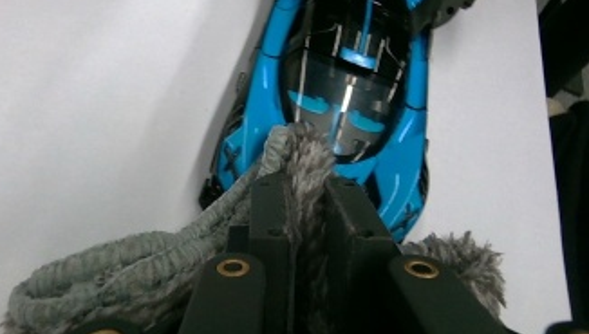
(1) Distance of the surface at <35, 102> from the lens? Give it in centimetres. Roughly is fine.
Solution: I'd say 13 cm.
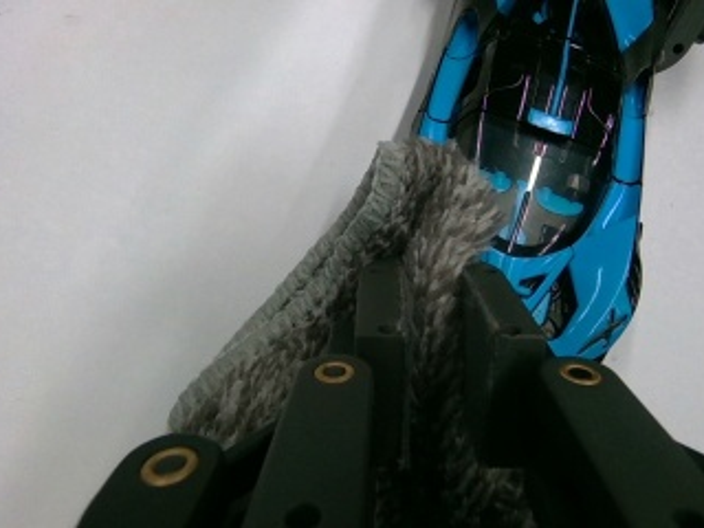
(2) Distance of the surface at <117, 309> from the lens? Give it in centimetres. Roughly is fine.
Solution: I'd say 13 cm.
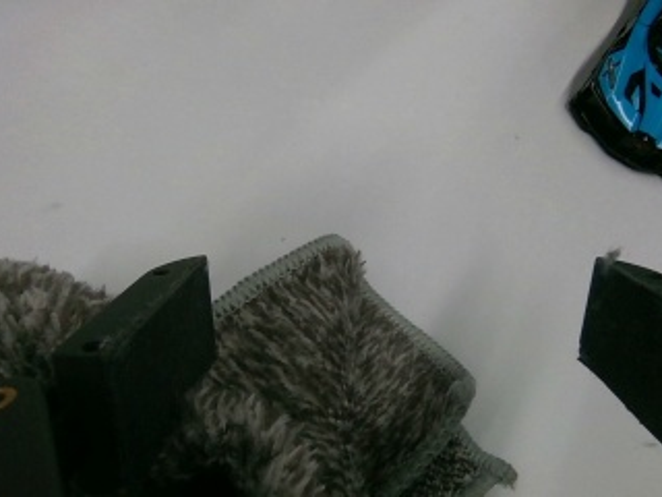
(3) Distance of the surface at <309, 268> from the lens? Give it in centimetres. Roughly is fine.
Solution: I'd say 14 cm.
